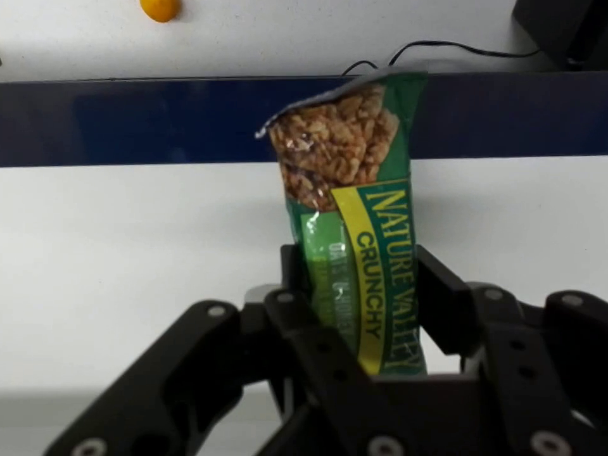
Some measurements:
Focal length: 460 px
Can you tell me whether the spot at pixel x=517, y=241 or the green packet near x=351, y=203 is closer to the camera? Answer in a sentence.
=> In this photo, of the spot at pixel x=517, y=241 and the green packet near x=351, y=203, the one closer to the camera is the green packet near x=351, y=203.
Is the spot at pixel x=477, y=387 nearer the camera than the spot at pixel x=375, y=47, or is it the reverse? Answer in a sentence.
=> Of the spot at pixel x=477, y=387 and the spot at pixel x=375, y=47, nearest the camera position is the spot at pixel x=477, y=387.
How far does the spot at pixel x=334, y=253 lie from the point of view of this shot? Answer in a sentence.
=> The spot at pixel x=334, y=253 is at a depth of 148 mm.
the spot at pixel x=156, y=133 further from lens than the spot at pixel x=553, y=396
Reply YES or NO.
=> YES
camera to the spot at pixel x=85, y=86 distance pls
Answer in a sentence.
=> Relative to the camera, the spot at pixel x=85, y=86 sits at a depth of 244 mm.
